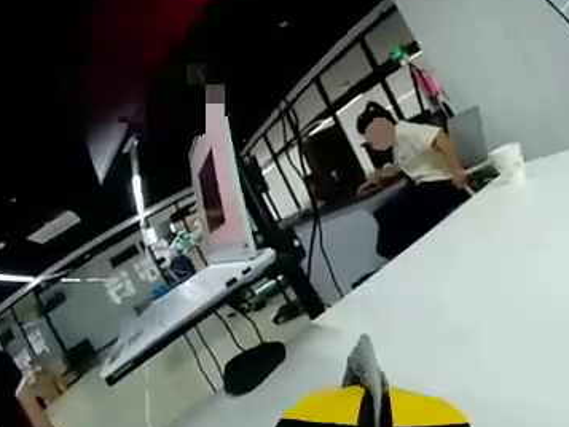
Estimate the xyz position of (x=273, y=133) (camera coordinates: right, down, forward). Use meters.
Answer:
(-0.212, -1.293, 5.357)

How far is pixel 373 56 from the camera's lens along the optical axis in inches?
138.84

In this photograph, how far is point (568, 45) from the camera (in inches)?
57.47

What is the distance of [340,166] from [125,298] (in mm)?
4044

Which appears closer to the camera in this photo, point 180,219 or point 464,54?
point 464,54

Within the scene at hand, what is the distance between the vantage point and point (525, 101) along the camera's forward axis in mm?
1866

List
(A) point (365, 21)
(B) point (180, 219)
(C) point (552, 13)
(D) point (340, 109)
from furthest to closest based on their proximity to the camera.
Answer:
(B) point (180, 219) > (D) point (340, 109) > (A) point (365, 21) > (C) point (552, 13)

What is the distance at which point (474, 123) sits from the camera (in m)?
1.76

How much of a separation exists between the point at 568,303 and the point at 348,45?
4180 millimetres

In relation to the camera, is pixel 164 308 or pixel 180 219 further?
pixel 180 219

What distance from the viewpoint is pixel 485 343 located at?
0.729ft

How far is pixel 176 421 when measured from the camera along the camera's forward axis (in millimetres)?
378

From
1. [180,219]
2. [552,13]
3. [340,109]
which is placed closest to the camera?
[552,13]

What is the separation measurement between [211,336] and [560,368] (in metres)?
3.60

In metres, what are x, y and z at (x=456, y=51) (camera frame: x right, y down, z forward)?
(1.234, -1.280, 2.116)

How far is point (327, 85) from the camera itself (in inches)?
170.05

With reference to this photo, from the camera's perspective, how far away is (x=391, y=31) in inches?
125.26

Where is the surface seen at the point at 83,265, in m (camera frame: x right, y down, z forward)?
(-3.324, 0.744, 4.717)

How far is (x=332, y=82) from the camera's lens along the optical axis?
13.920ft

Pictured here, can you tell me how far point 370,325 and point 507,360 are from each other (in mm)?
201

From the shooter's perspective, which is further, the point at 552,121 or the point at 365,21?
the point at 365,21

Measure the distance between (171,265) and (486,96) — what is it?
13.252 ft

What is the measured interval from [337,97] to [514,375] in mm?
4458
